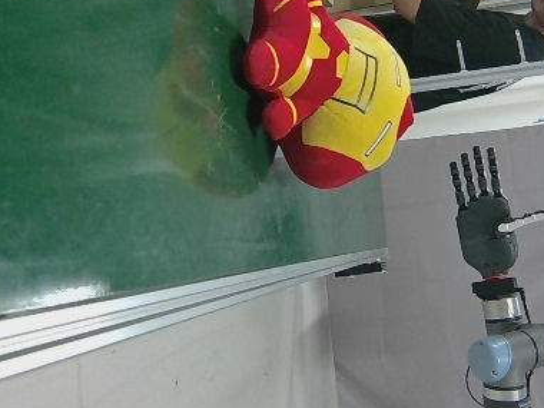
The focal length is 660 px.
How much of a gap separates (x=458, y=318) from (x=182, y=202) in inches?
56.61

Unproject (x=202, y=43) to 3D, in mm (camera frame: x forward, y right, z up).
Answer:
(407, -43, 99)

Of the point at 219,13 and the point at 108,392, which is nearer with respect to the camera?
the point at 219,13

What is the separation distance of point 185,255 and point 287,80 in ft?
0.57

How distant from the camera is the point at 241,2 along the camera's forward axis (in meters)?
0.50

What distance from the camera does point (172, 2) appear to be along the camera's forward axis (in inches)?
14.41

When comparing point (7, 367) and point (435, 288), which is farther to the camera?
point (435, 288)

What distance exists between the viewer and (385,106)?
532 mm

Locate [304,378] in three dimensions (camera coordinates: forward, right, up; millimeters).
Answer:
(1407, 69, -369)

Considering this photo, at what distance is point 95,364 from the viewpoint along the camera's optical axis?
2.098ft

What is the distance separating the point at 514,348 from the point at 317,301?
56.5 cm

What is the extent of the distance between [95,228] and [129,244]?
2.9 centimetres

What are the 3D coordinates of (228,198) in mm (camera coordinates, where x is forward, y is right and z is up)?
(429, -28, 4)

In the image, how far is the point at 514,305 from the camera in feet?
4.12

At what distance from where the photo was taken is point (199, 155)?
0.39 metres

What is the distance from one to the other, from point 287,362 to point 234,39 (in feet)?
3.02

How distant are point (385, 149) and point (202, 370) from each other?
456mm

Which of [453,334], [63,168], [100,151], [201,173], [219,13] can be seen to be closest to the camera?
[63,168]

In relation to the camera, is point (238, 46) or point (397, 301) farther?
point (397, 301)

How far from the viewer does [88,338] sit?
0.26 metres

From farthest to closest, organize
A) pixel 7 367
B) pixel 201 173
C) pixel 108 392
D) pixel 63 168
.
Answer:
pixel 108 392
pixel 201 173
pixel 63 168
pixel 7 367

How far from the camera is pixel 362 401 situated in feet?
5.68

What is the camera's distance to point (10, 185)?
0.22 meters
